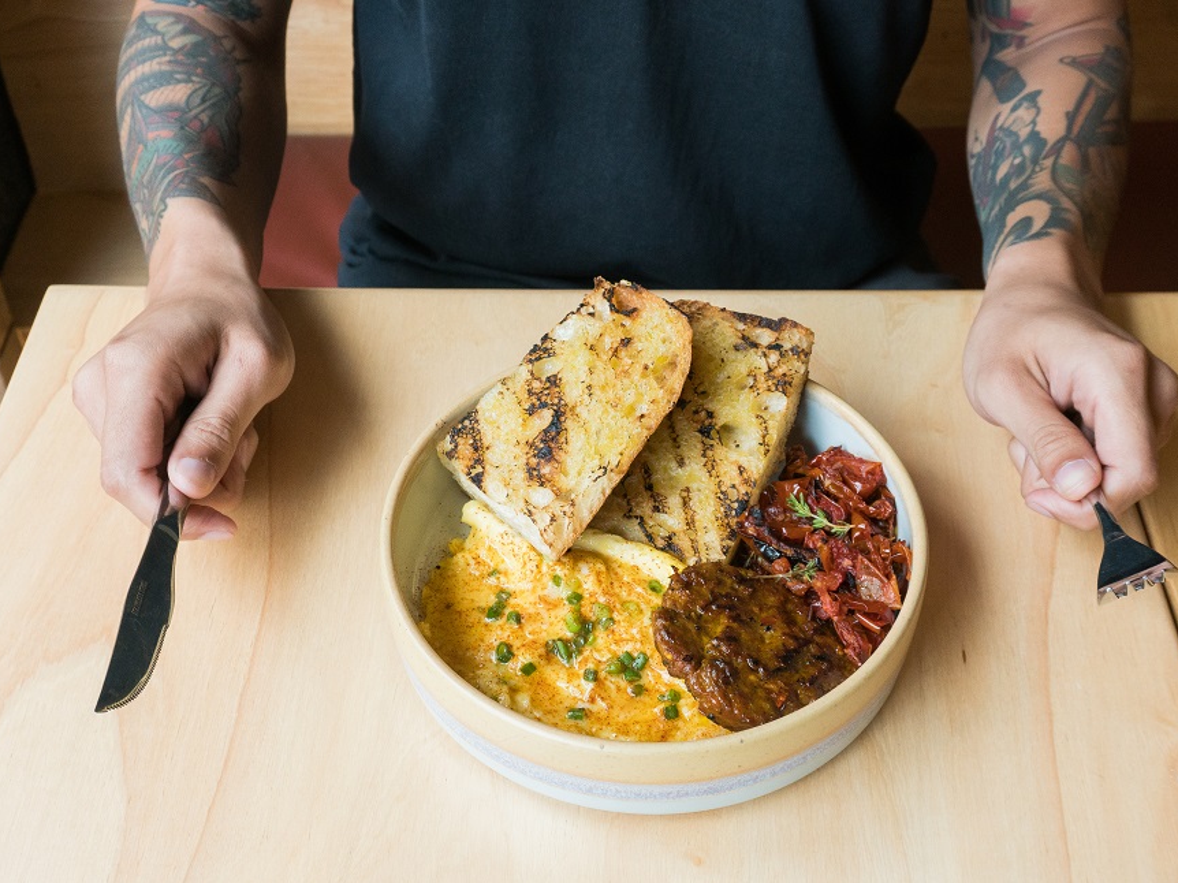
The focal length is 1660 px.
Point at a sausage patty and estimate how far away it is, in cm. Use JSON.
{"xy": [746, 644], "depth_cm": 68.7}
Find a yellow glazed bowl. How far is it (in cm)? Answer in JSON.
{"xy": [611, 759], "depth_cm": 63.4}
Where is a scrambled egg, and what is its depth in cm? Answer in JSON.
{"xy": [559, 630], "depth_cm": 71.4}
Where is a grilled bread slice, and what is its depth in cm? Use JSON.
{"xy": [571, 413], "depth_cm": 76.7}
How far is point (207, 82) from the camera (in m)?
1.012
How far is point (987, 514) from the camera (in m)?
0.805
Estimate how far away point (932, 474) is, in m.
0.825
